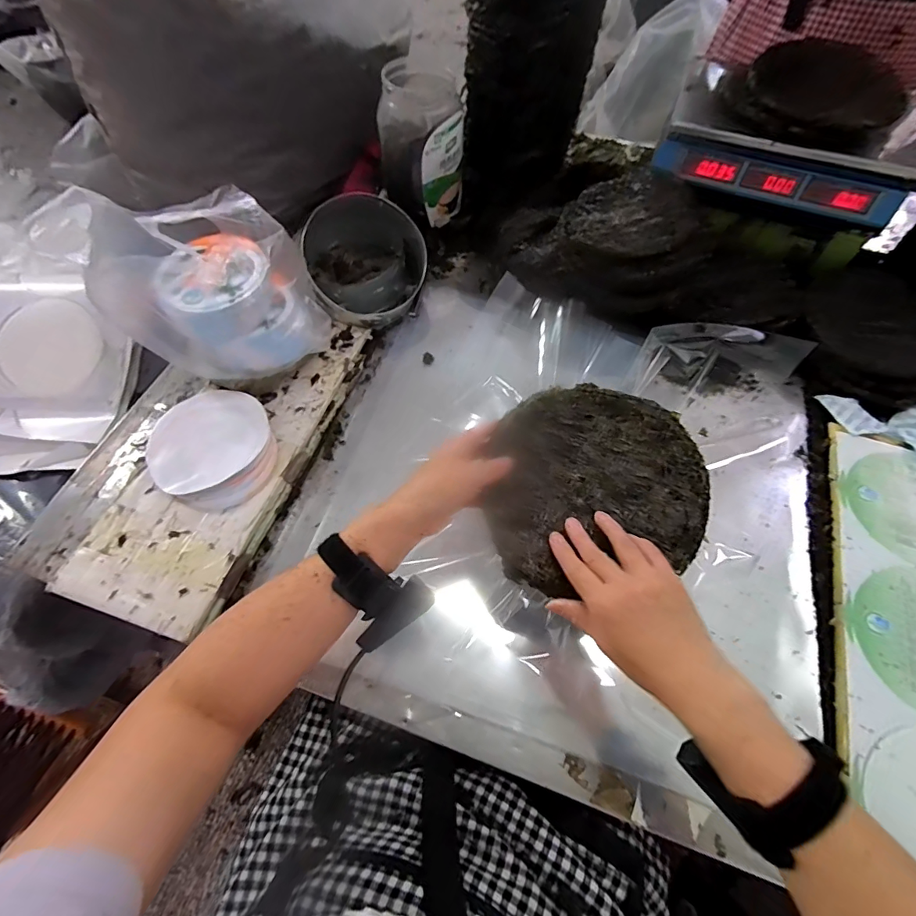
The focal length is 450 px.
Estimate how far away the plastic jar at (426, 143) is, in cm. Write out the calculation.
Edges: (421, 66), (414, 218)
Actual size: about 25.2 cm
Size in the image = sqrt((421 - 414)^2 + (218 - 66)^2) = 152 px
Depth = focal length * actual size / size in the image = 450 * 25.2 / 152 = 74.6 cm
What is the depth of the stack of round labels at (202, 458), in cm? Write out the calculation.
Edges: (145, 451), (276, 450)
Actual size: about 16.3 cm
Size in the image = sqrt((276 - 145)^2 + (451 - 450)^2) = 131 px
Depth = focal length * actual size / size in the image = 450 * 16.3 / 131 = 56.0 cm
